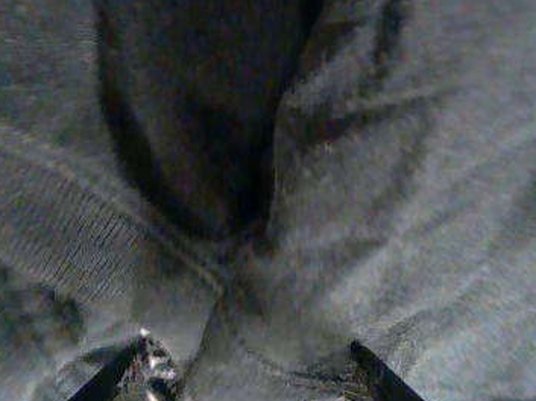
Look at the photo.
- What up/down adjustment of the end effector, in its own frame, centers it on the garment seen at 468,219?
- Up 2.3 centimeters.
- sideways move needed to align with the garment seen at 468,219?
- Right 4.6 centimeters.
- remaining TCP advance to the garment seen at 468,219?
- Approx. 1.9 centimeters.
